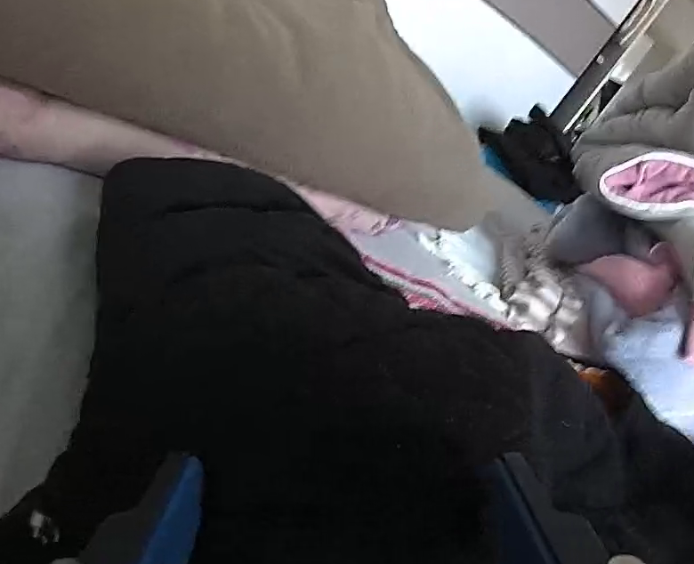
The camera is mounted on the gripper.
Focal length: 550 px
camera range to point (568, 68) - 2.040 metres
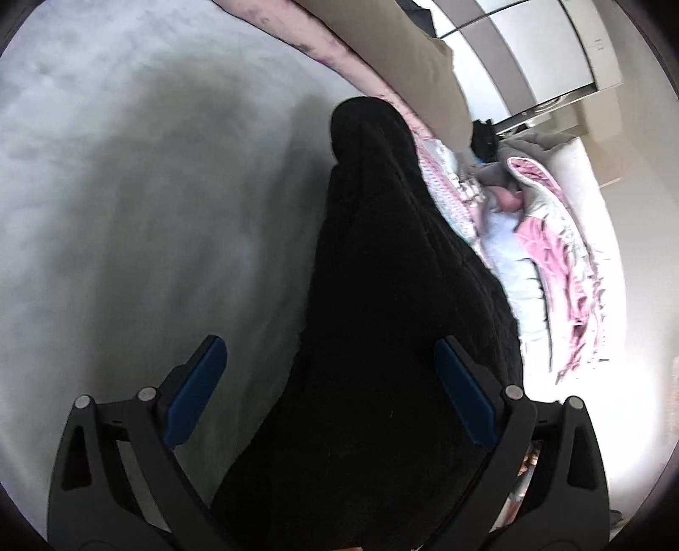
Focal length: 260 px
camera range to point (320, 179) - 0.236 metres
